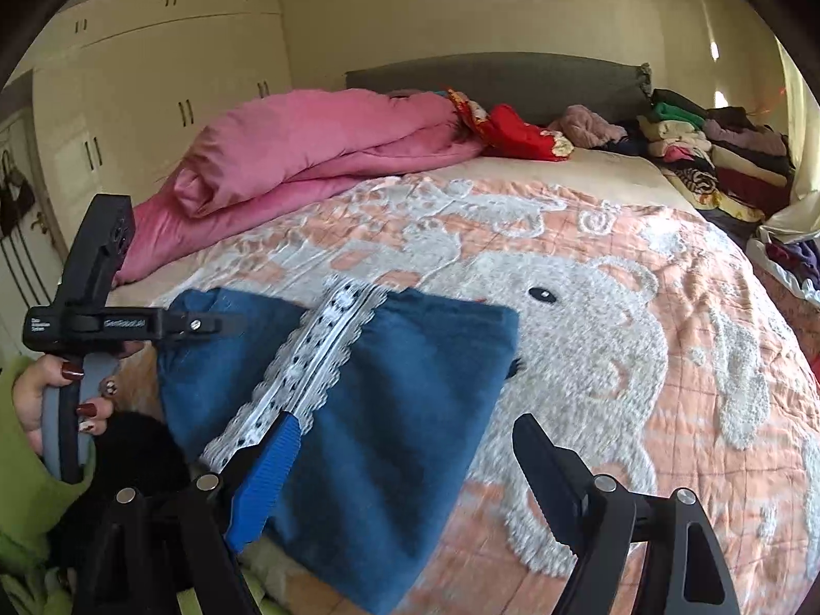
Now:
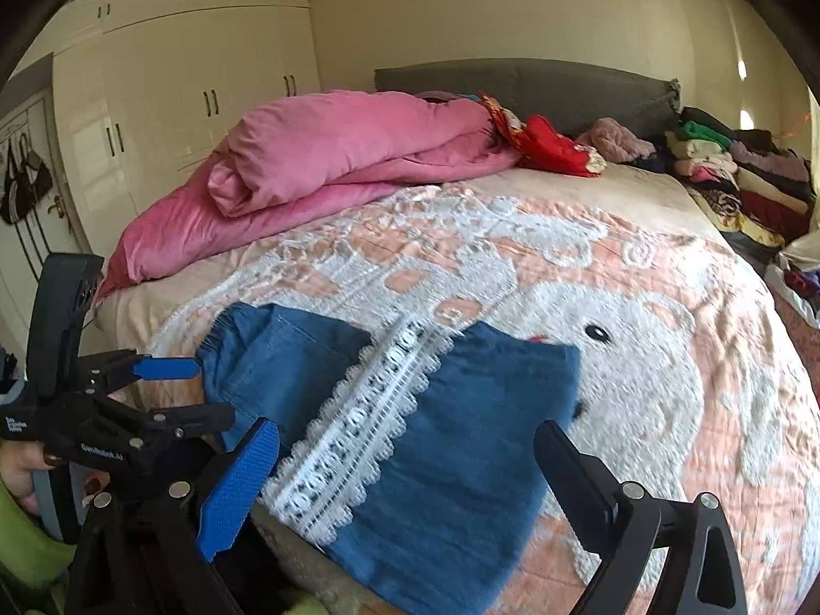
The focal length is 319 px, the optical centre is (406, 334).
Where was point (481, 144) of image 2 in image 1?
[445, 136]
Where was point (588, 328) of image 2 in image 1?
[532, 291]
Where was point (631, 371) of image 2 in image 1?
[579, 329]
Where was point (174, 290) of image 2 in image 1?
[144, 291]
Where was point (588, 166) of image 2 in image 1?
[554, 150]
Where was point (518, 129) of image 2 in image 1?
[482, 119]
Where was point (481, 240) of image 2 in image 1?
[429, 218]
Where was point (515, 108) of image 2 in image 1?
[483, 100]
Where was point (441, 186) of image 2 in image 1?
[402, 177]
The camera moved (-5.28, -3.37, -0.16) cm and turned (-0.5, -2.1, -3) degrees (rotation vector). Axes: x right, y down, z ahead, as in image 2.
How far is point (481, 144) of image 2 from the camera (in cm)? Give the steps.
Match in image 1: (445, 136)
Lens distortion: too large to triangulate
Depth ≈ 97.0 cm
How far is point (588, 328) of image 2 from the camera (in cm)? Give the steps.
Match in image 1: (532, 291)
Lens distortion: too large to triangulate
Depth ≈ 30.4 cm
